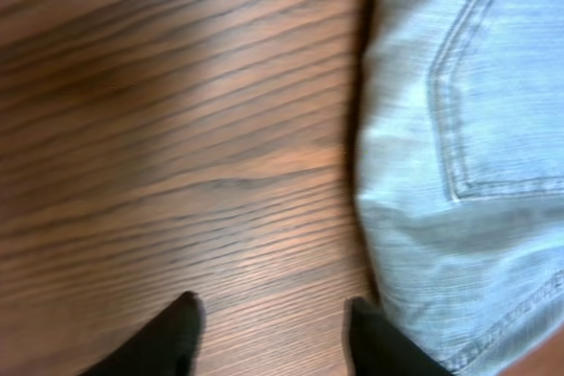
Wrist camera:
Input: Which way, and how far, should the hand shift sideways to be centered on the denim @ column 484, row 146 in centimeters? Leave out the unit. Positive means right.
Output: 11.2
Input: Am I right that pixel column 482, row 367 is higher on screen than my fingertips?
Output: No.
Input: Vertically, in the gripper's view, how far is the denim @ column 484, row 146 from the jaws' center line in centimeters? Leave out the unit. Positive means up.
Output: 1.4
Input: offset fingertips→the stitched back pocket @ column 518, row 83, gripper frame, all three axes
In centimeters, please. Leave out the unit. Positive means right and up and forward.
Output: [12.5, 4.5, 10.8]
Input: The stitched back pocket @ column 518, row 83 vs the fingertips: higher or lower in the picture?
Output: Higher.
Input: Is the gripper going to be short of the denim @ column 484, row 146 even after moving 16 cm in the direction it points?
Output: No.
